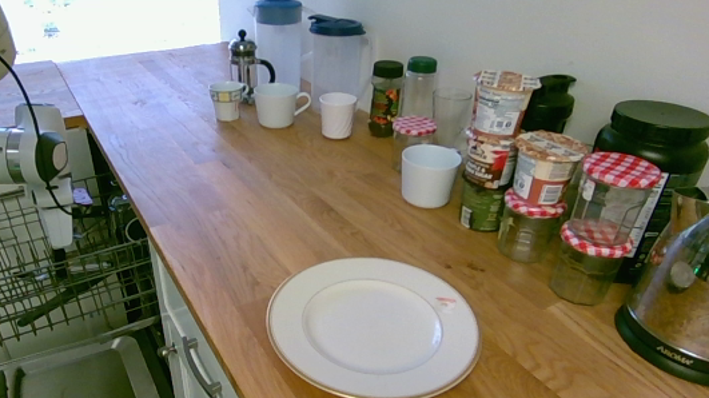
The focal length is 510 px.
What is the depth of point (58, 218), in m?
0.945
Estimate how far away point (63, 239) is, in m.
0.958
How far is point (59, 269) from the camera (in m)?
1.065
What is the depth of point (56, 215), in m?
0.945
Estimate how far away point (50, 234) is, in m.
0.944
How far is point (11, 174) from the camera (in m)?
0.860
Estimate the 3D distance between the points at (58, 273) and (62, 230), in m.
0.157
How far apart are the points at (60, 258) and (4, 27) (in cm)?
49.8
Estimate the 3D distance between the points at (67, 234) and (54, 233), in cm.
2.3
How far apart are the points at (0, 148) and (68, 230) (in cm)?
18.6
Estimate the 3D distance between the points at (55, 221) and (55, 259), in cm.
13.9
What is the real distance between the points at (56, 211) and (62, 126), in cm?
16.1
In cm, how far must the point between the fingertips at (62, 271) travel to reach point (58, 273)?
1.3
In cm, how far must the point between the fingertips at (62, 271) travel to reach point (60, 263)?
2.8
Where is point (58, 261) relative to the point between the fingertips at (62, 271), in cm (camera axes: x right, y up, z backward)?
0.4, 2.4, 2.7
